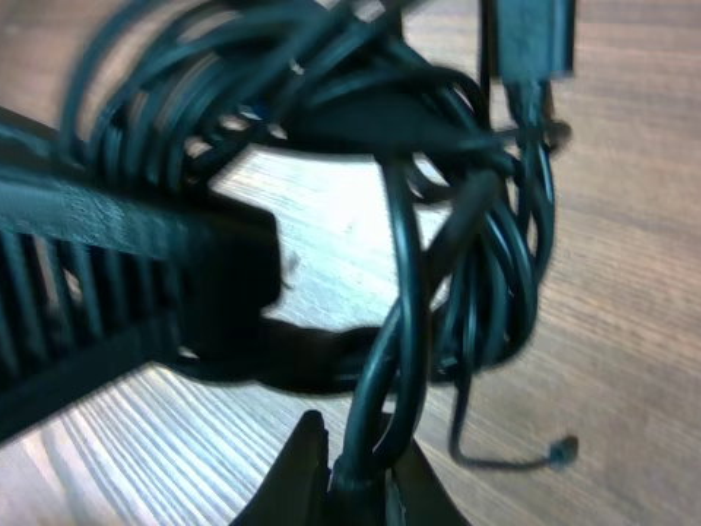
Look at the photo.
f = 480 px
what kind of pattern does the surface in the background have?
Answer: streaky wood grain
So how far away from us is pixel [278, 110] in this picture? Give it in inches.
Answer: 3.2 inches
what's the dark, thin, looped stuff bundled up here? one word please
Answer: cable
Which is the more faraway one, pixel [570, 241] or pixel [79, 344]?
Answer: Pixel [570, 241]
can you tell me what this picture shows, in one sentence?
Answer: a close-up of a tangled bundle of dark cords held near black gripper parts, above a brownish surface with a bright glare on it.
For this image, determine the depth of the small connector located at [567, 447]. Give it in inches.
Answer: 7.9 inches
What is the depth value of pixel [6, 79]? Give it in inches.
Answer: 25.2 inches
